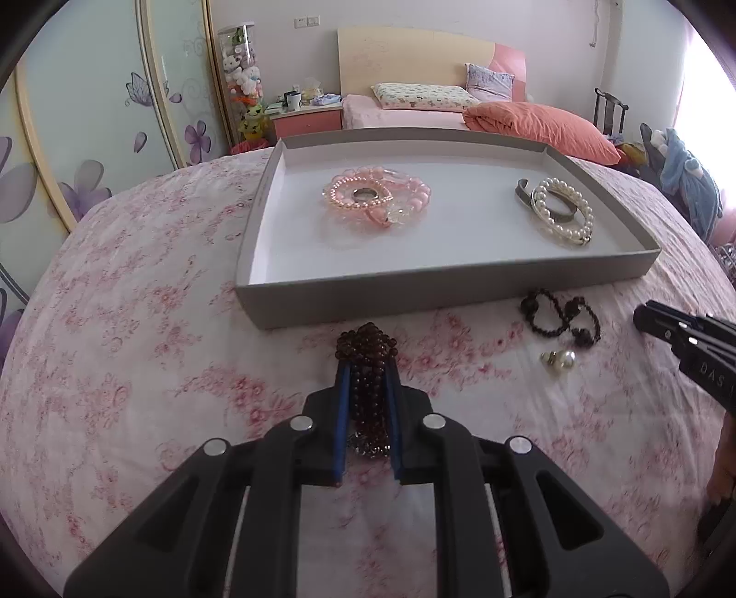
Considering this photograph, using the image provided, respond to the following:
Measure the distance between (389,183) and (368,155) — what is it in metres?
0.07

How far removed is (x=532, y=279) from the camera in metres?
0.14

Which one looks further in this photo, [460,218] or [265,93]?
[265,93]

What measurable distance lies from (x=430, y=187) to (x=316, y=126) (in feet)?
5.63

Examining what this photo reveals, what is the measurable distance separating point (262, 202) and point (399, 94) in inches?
66.20

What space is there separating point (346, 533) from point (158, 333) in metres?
0.15

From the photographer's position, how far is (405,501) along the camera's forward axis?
3.64 inches

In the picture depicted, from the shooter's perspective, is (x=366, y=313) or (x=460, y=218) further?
(x=460, y=218)

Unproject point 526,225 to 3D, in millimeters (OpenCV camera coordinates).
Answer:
(131, -62, 201)

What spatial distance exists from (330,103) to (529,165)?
170.8 centimetres

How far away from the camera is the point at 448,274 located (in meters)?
0.13

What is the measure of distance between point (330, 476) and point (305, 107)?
6.406ft

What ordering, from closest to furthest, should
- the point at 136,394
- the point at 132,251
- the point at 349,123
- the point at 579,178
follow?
the point at 136,394
the point at 132,251
the point at 579,178
the point at 349,123

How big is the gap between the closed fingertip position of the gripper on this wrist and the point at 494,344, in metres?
0.07

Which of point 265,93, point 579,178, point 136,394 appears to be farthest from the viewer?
point 265,93

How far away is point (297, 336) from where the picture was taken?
143 millimetres

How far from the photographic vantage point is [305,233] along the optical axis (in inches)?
7.58

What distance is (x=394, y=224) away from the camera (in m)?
0.20

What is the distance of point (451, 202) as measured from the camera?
21.6 centimetres

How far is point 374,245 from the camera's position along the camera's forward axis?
184 mm

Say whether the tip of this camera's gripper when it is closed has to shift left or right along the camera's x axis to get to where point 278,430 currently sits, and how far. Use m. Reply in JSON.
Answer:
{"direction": "left", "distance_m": 0.025}

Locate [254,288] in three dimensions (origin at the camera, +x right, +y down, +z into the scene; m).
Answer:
(-0.050, -0.005, 0.118)

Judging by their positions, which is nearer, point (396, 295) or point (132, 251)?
point (396, 295)

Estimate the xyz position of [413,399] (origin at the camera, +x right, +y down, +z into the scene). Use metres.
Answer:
(0.015, 0.033, 0.088)

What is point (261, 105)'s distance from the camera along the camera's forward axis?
4.965 ft

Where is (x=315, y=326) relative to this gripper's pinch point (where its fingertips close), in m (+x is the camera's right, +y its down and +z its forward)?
(-0.027, -0.021, 0.016)

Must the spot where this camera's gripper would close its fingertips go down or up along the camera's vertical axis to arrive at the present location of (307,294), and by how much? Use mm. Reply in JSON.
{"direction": "up", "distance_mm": 38}
